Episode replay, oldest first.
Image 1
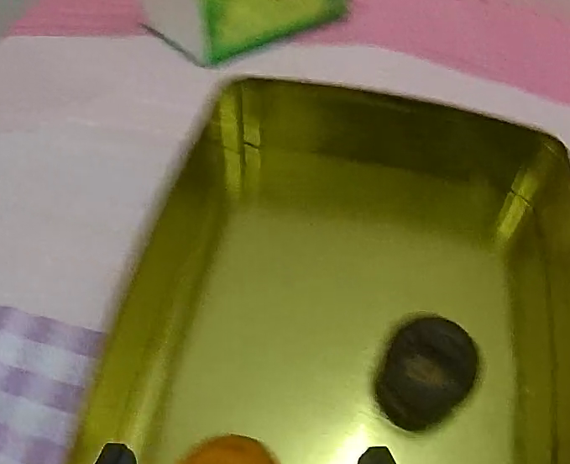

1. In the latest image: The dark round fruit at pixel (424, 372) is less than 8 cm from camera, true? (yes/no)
No
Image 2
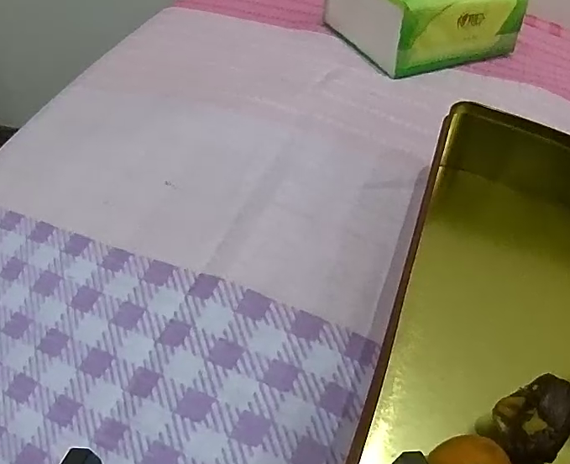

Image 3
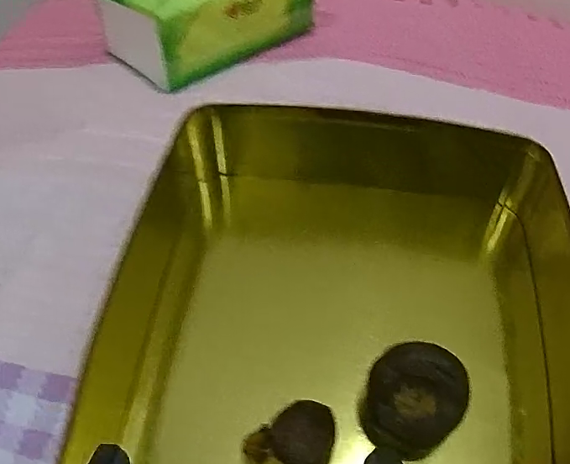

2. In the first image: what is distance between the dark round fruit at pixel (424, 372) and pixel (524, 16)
Around 38.6 cm
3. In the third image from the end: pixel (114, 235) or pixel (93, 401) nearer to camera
Pixel (93, 401)
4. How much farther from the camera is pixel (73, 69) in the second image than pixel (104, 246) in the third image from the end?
54.8 cm
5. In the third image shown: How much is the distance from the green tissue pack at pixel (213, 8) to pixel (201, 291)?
Around 19.0 cm
